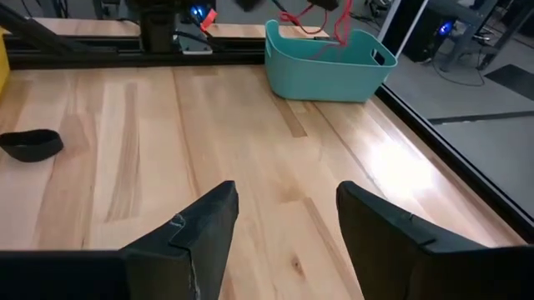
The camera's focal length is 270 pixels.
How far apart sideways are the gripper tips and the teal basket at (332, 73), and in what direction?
Right: 0.089 meters
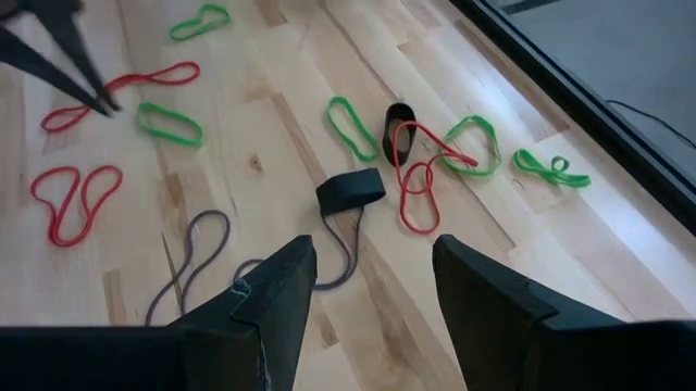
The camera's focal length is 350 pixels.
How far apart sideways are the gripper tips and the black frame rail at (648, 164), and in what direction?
Right: 0.228 meters
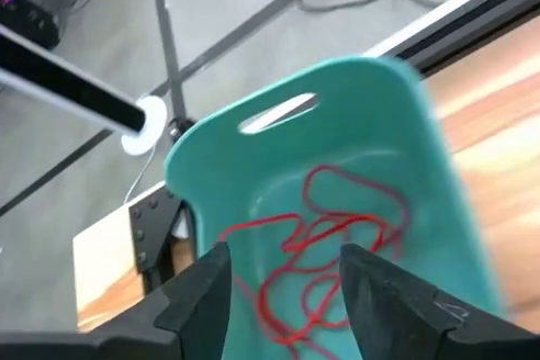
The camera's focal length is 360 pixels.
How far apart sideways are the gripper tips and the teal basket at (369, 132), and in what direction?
Right: 0.056 meters
